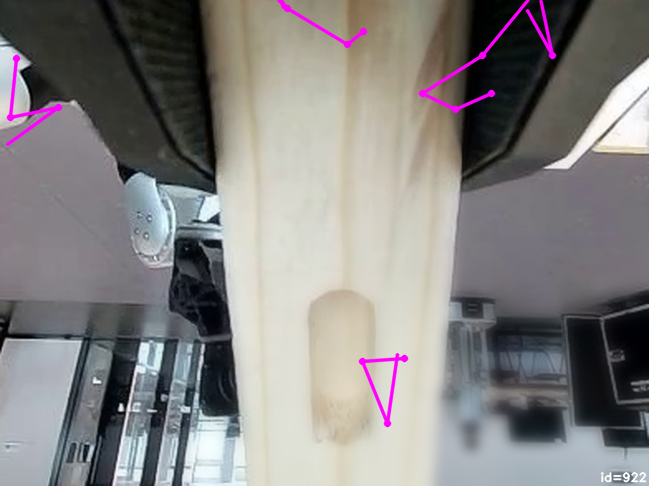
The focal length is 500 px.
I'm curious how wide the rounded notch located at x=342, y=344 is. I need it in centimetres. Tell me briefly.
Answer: 1 centimetre, roughly.
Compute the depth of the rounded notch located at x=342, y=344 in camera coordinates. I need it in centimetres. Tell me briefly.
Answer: Looks like 9 centimetres.
